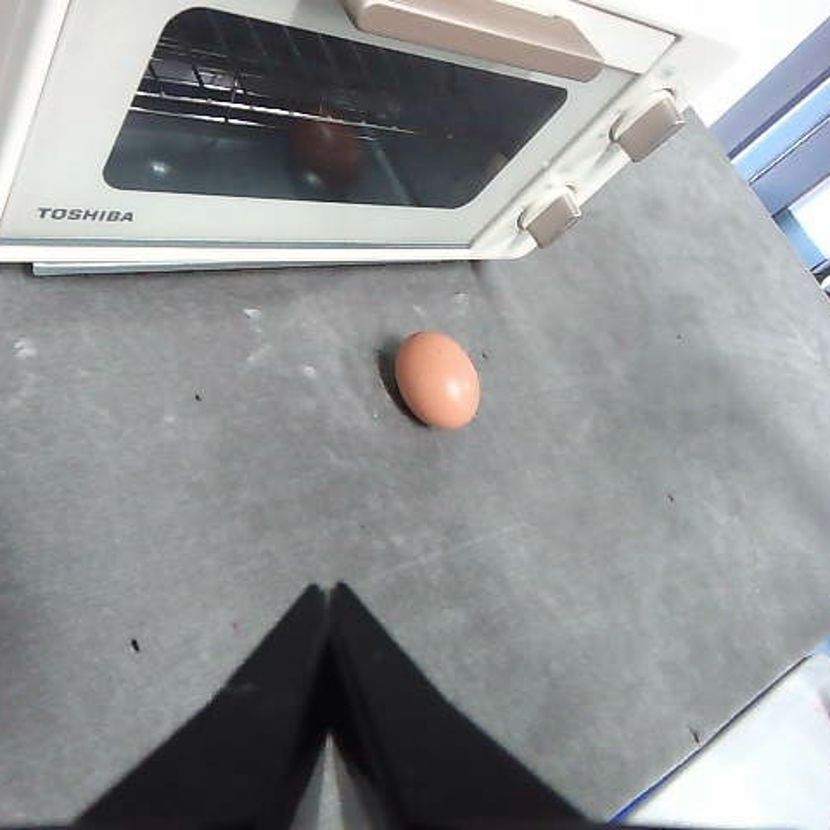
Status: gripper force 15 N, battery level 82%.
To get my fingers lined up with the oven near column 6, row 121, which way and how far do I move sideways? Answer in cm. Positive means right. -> -11
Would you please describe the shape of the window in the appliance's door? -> The window is roughly rectangular with rounded corners.
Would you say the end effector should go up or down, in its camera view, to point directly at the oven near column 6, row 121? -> up
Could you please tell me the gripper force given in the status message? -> The gripper force is 15 N.
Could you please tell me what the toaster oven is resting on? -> The toaster oven is resting on a grey surface.
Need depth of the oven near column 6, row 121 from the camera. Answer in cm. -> 27
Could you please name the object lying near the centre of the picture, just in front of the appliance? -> A brown egg
